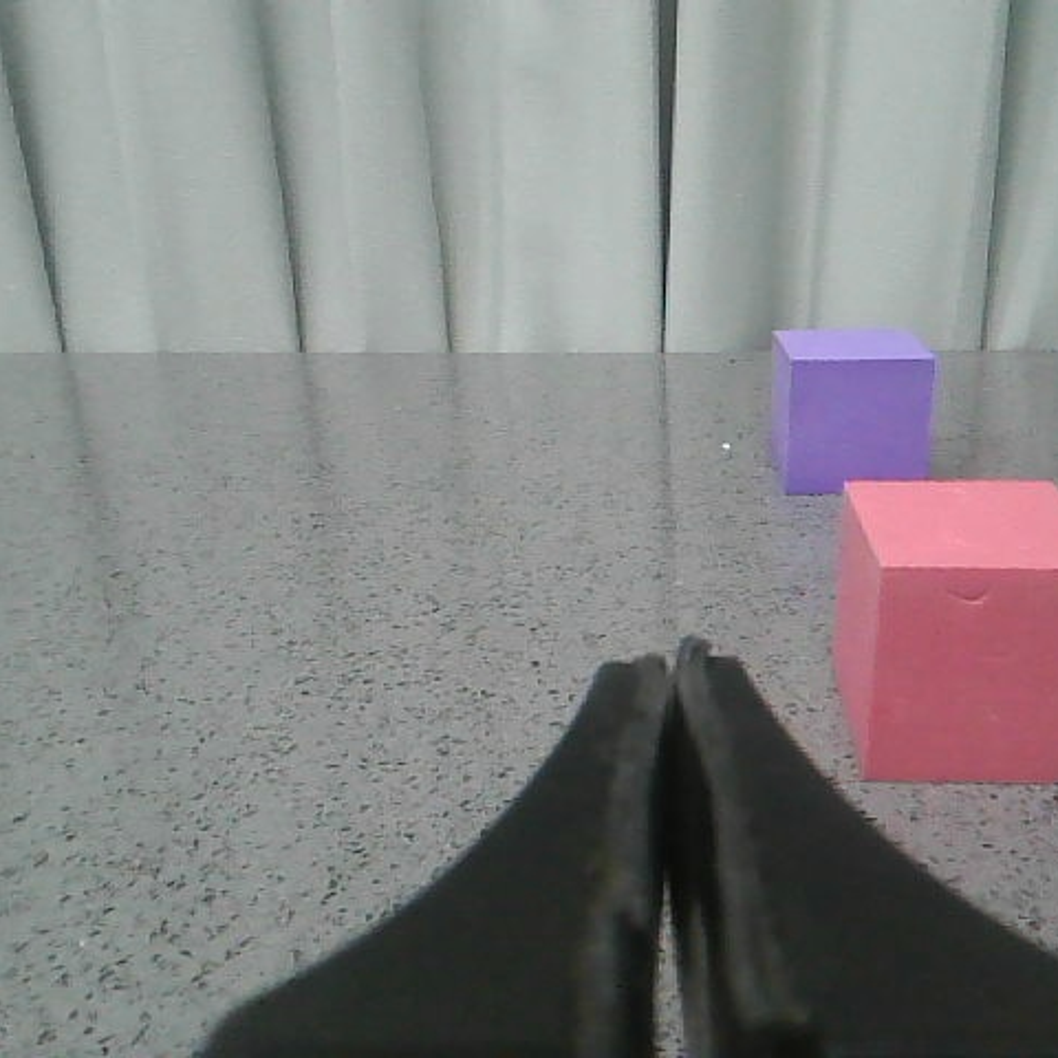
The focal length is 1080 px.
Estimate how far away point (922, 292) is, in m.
0.705
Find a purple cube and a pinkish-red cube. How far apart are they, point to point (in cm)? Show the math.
Purple cube: at (854, 391), depth ≈ 45.0 cm
Pinkish-red cube: at (981, 589), depth ≈ 25.5 cm
Difference in the image plane ≈ 6.3 cm
Depth difference = 45.0 - 25.5 = 19.5 cm
Distance = √(difference in the image plane² + depth difference²) = √(6.3² + 19.5²) = 20.5 cm
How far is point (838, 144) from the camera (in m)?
0.686
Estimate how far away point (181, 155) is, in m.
0.665
